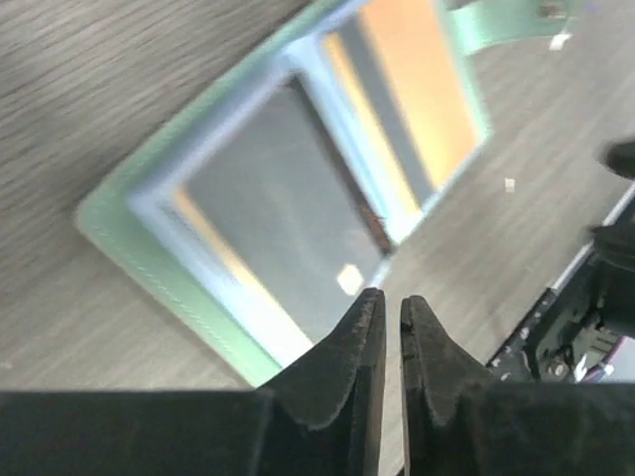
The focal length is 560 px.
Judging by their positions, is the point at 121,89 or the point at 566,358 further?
the point at 566,358

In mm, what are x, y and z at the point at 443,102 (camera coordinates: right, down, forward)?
(53, -57, 226)

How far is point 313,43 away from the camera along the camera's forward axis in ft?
0.585

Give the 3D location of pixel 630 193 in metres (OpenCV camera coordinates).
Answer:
(0.243, -0.035, 0.402)

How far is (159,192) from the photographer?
0.502ft

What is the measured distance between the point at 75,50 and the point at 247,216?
2.41 inches

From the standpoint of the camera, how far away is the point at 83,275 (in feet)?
0.539

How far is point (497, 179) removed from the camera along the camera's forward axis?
28.2 cm

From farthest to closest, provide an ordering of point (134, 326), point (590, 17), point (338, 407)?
point (590, 17) > point (134, 326) > point (338, 407)

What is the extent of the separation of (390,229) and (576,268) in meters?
0.216

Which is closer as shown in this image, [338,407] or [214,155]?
[338,407]

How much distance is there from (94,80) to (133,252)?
0.152 feet

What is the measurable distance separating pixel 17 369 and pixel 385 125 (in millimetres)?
139

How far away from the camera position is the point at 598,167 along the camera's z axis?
357 mm

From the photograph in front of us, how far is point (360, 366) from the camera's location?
3.68 inches

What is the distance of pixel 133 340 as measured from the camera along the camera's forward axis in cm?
17.9

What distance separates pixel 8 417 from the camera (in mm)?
36

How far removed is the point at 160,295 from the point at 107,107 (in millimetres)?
54

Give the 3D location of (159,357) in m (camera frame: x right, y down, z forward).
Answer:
(-0.049, 0.038, 0.185)

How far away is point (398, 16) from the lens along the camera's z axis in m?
0.199

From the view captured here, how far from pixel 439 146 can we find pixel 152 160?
12.1cm

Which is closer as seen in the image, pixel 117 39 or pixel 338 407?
pixel 338 407

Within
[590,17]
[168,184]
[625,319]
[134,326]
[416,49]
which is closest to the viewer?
[168,184]
